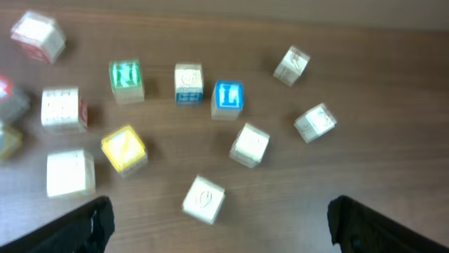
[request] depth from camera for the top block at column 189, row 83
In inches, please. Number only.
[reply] 9.9
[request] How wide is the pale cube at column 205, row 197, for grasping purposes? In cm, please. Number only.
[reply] 3.2
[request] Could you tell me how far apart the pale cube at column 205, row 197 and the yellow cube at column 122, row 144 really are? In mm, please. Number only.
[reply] 91
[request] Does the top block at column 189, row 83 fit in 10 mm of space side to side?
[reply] No
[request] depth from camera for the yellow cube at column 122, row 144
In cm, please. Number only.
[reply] 21.1
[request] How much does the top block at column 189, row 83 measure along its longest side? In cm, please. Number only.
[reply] 4.7
